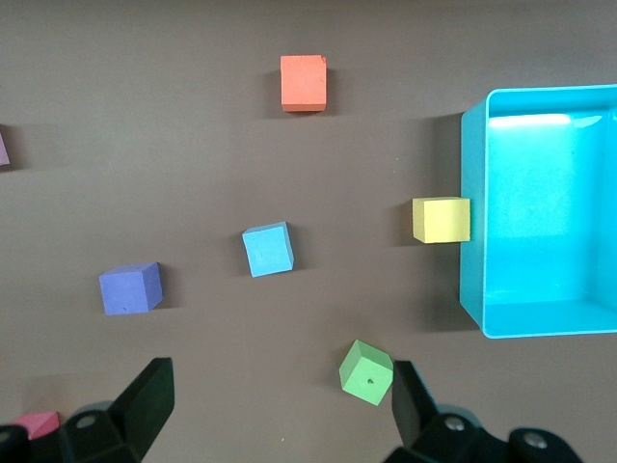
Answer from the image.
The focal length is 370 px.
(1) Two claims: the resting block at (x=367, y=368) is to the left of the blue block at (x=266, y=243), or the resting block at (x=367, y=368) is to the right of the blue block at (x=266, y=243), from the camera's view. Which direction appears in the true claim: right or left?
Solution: Right
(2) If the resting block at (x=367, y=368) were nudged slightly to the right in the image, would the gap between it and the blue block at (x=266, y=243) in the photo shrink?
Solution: No
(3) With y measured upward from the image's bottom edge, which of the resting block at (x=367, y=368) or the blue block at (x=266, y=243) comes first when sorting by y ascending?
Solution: The resting block
